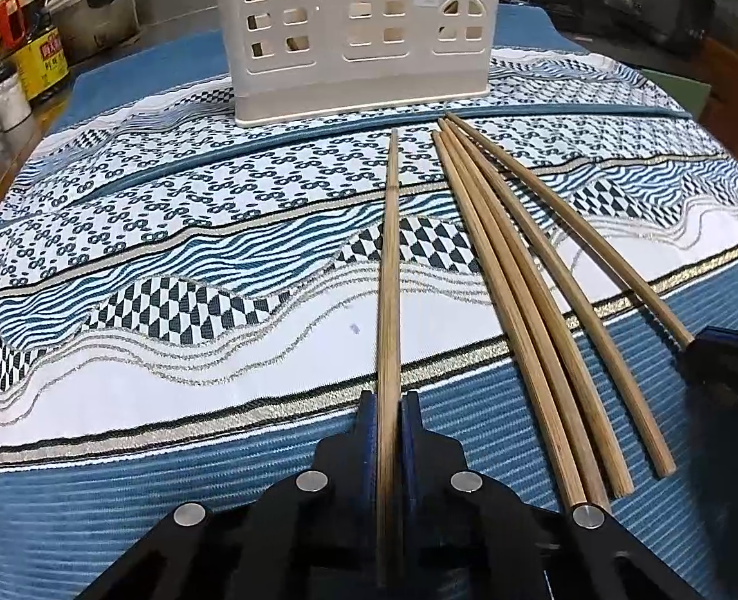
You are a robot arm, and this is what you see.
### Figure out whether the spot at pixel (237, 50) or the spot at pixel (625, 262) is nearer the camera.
The spot at pixel (625, 262)

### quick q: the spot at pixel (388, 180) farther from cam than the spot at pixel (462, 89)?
No

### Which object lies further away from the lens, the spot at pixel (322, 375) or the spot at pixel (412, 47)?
The spot at pixel (412, 47)

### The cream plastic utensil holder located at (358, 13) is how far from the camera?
Approx. 19.6 centimeters

